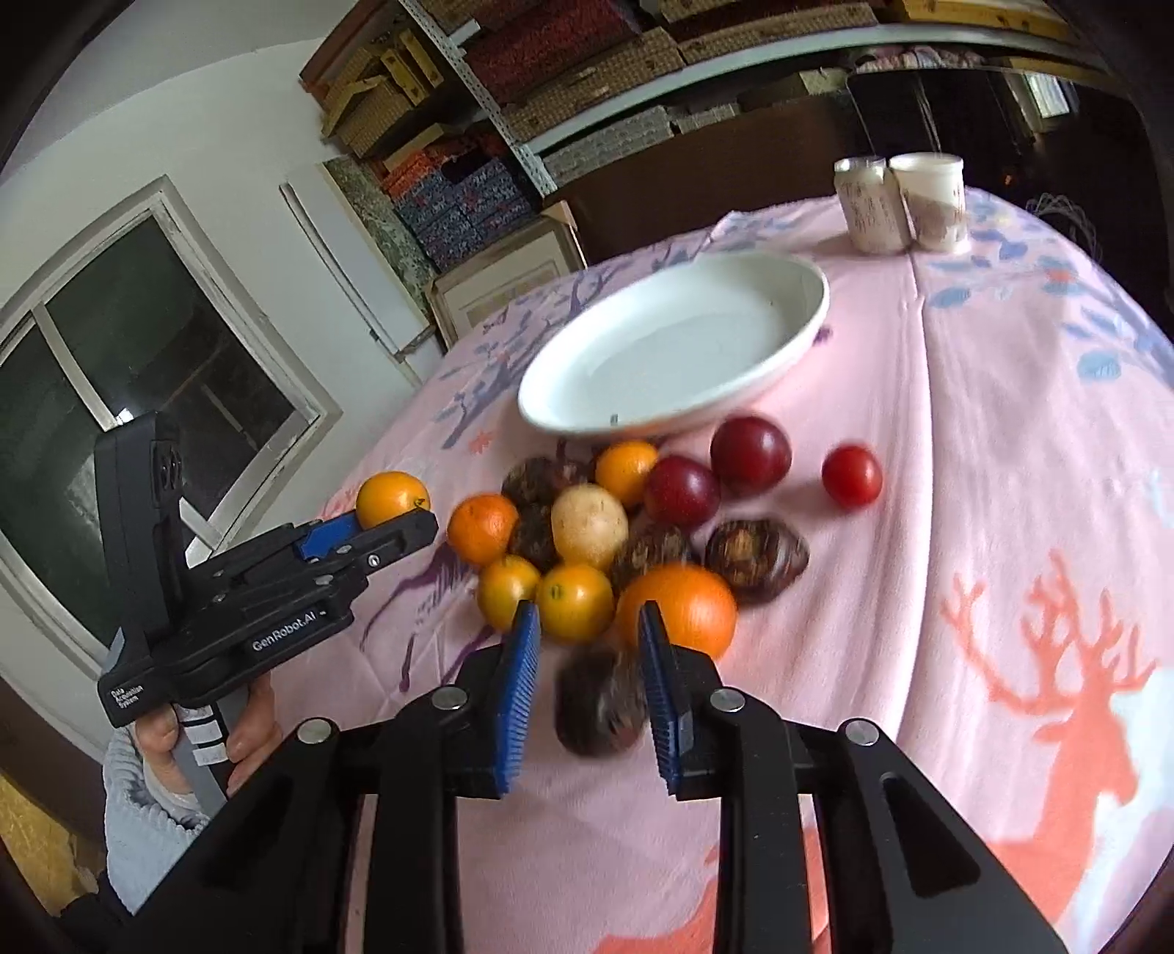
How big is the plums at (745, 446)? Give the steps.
True size ≈ 3.9 cm
Endpoints: (731, 417), (768, 490)
Size in pixels = sqrt((768 - 731)^2 + (490 - 417)^2) = 82 px
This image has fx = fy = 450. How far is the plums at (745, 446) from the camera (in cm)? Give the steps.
Depth = focal length * true size / size in pixels = 450 * 3.9 / 82 = 21.4 cm
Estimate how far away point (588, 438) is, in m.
0.275
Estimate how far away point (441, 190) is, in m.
1.250
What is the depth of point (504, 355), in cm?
56.7
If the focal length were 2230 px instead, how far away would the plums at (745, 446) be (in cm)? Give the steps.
Depth = focal length * true size / size in pixels = 2230 * 3.9 / 82 = 106.1 cm
